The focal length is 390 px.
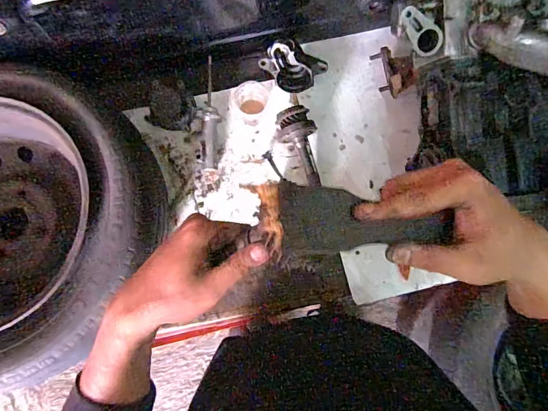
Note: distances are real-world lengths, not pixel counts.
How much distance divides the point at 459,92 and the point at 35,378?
754mm

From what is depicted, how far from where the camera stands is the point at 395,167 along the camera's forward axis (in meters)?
0.807

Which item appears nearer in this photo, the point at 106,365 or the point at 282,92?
the point at 106,365

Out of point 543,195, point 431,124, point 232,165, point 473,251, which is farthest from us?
point 232,165

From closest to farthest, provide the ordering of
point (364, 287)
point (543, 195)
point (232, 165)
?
point (543, 195), point (364, 287), point (232, 165)

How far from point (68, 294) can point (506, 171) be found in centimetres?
68.1

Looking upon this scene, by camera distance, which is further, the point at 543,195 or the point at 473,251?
the point at 543,195

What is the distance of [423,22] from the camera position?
554 millimetres

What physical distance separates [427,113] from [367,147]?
0.552 feet

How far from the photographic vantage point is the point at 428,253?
0.277 metres

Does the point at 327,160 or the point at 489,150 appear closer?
the point at 489,150

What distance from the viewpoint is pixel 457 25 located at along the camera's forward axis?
1.841 feet

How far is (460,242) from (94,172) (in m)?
0.552

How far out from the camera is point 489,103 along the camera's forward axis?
582 mm

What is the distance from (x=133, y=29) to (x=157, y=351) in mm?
1029

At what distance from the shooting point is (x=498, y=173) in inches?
23.48

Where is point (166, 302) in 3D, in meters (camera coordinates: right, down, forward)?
(-0.086, 0.077, 0.314)

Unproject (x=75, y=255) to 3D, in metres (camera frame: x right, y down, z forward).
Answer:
(-0.300, 0.075, 0.595)

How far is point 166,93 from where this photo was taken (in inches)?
30.39

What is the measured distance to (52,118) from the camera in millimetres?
643

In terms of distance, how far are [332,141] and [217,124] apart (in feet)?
0.794

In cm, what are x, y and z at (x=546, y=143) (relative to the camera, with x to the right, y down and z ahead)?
(39.3, -9.0, 57.0)

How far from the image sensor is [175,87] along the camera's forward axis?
2.563 feet
